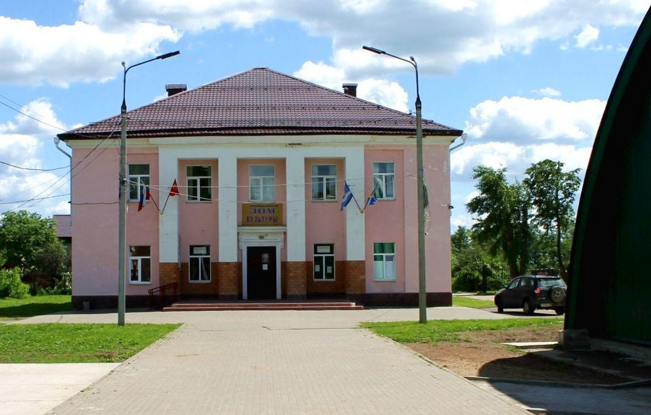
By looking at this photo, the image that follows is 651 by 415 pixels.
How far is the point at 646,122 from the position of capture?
17.1 meters

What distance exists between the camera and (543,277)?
34.2 m

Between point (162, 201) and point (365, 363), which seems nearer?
point (365, 363)

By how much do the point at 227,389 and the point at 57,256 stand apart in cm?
5820

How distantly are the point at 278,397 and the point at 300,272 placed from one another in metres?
26.0

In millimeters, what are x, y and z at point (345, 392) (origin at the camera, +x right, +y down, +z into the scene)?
(279, 2704, 12130)

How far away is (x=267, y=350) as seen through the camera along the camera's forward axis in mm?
18393

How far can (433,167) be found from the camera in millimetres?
38956

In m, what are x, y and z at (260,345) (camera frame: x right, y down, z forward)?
(-1.57, 3.28, 19.62)

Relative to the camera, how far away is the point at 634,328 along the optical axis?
1732cm

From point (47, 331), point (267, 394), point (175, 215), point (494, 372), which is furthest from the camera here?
point (175, 215)

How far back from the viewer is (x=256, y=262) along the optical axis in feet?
128

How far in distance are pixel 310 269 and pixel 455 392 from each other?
26830mm

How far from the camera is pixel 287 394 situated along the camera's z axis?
11.9m

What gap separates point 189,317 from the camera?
30389 millimetres

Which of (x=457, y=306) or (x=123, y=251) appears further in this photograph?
(x=457, y=306)

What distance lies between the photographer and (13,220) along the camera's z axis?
224ft

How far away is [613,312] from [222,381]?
9169 mm

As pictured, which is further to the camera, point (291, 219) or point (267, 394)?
point (291, 219)

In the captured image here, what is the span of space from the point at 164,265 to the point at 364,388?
2600 centimetres

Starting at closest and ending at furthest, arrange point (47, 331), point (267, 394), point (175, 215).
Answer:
1. point (267, 394)
2. point (47, 331)
3. point (175, 215)

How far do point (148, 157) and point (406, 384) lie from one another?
27704 millimetres

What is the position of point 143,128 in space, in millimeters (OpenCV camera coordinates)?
(-8494, -3694, 38233)
